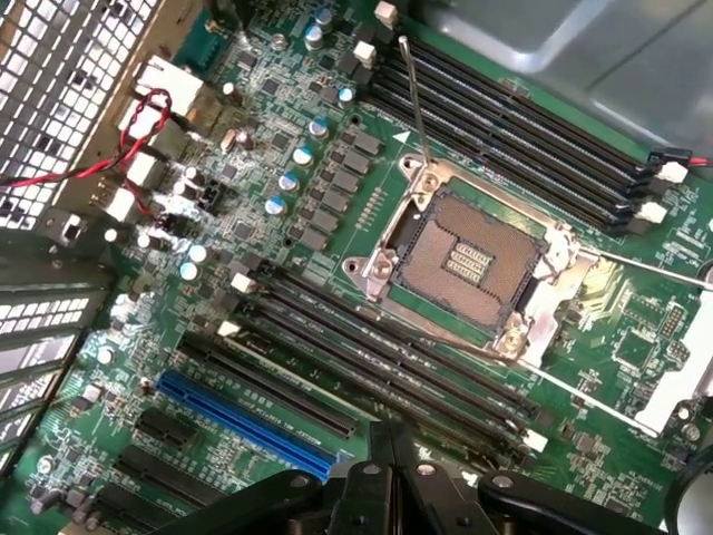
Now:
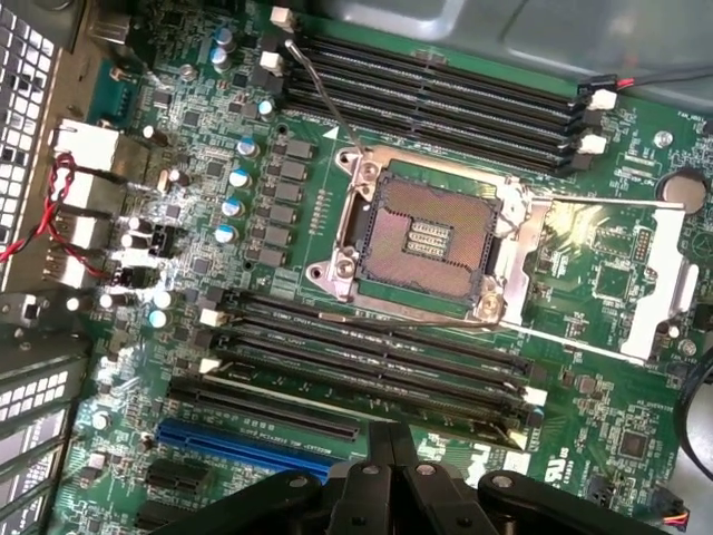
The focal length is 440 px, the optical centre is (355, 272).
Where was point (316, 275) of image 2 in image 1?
[351, 269]
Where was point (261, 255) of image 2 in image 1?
[303, 236]
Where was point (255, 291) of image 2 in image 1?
[288, 269]
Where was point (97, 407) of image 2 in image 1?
[105, 341]
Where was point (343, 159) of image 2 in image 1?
[406, 164]
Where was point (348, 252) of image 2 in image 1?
[388, 254]
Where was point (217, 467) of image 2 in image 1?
[206, 430]
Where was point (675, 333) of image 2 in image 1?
[684, 415]
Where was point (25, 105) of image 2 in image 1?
[124, 32]
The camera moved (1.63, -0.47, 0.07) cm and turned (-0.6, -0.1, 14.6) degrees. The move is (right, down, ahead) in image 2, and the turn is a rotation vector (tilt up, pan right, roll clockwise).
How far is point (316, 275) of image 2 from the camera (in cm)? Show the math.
Match in image 1: (351, 269)
Lens distortion: small
Corrected for the turn = (351, 269) rotated by (0.6, 0.1, -14.6) degrees = (351, 265)
Shift in x = 351 − 316 = 35 px
Pixels from centre = 351 − 355 = -4 px
Depth = (focal length × move right − pixels from centre × move ahead) / shift = (440 × 1.63 − (-4) × 0.07) / 35 = (717.2 − (-0.28)) / 35 = 717.48 / 35 = 20.5 cm
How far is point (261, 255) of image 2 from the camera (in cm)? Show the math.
Match in image 1: (303, 236)
Lens distortion: small
Corrected for the turn = (303, 236) rotated by (0.6, 0.1, -14.6) degrees = (296, 246)
Shift in x = 296 − 261 = 35 px
Pixels from centre = 296 − 355 = -59 px
Depth = (focal length × move right − pixels from centre × move ahead) / shift = (440 × 1.63 − (-59) × 0.07) / 35 = (717.2 − (-4.13)) / 35 = 721.33 / 35 = 20.6 cm
